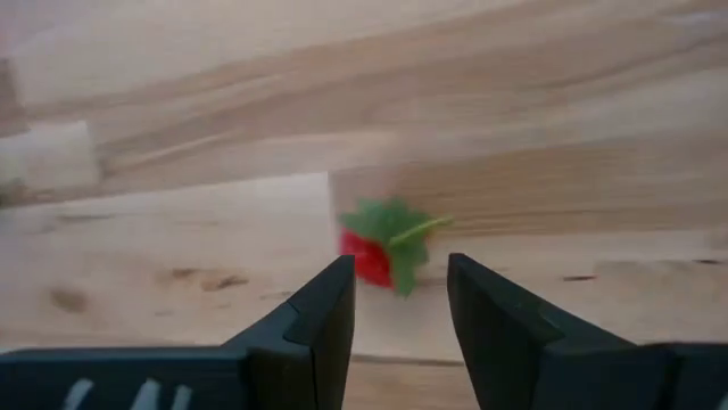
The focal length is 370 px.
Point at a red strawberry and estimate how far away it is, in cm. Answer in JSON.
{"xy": [370, 256], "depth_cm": 15.7}
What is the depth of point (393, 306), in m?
0.17
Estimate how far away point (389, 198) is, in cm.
15.8
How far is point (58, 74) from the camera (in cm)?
20.4
